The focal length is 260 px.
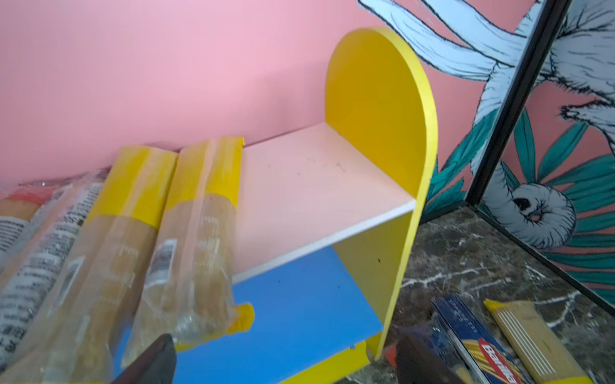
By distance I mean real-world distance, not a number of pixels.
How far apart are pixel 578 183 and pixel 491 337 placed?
1.294 ft

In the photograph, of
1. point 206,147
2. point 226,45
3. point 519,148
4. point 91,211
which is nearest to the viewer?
point 91,211

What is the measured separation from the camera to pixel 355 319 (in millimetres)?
457

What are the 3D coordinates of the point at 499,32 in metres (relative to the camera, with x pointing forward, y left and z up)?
(0.594, -0.401, 0.314)

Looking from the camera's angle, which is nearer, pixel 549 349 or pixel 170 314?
pixel 170 314

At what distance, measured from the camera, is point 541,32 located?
0.61m

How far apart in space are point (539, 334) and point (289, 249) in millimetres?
590

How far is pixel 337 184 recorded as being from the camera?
302 mm

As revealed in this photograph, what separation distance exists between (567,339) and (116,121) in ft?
2.97

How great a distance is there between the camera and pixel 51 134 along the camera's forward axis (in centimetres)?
34.4

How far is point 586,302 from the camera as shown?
0.61m

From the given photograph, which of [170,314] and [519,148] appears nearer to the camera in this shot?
[170,314]

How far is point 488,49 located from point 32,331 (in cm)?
82.3

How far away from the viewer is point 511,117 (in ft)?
2.35

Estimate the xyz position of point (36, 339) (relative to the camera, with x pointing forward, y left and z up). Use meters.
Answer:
(0.155, 0.182, -0.093)

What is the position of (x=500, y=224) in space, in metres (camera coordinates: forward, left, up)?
(0.847, -0.581, -0.096)

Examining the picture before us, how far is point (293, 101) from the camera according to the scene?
1.581 feet

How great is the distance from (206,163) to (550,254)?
89.6 cm

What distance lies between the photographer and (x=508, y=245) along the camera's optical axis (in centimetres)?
72.8

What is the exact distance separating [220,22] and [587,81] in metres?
0.72

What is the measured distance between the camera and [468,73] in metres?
0.62

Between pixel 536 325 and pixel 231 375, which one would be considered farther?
pixel 536 325

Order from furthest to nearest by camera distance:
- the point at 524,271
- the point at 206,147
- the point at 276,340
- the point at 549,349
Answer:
1. the point at 524,271
2. the point at 549,349
3. the point at 276,340
4. the point at 206,147
